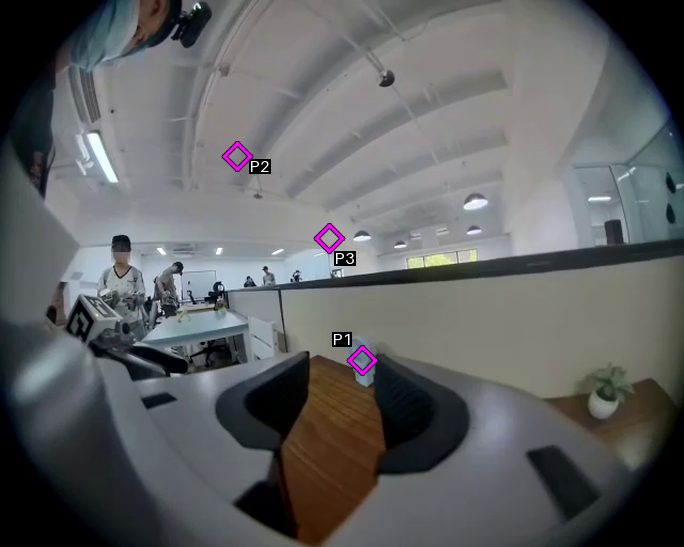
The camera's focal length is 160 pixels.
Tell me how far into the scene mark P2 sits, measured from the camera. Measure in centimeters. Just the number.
250.4

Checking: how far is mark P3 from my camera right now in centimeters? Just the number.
542.0

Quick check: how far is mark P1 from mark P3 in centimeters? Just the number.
528.3

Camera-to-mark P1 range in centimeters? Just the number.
36.3

